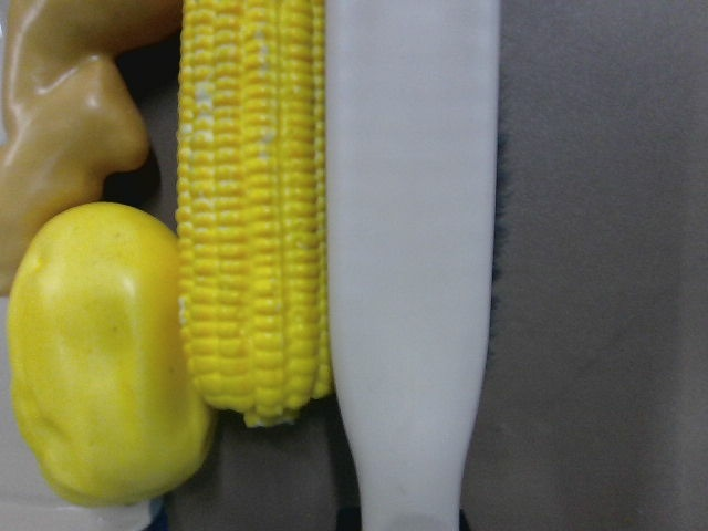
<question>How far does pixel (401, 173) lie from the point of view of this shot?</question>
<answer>11.1 cm</answer>
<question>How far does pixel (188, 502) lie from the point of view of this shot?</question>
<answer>19.5 cm</answer>
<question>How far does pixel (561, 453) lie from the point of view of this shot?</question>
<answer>16.9 cm</answer>
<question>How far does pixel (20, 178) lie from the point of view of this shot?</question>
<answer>15.5 cm</answer>
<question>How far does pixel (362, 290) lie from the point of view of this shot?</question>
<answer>11.4 cm</answer>
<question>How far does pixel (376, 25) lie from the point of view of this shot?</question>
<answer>10.8 cm</answer>
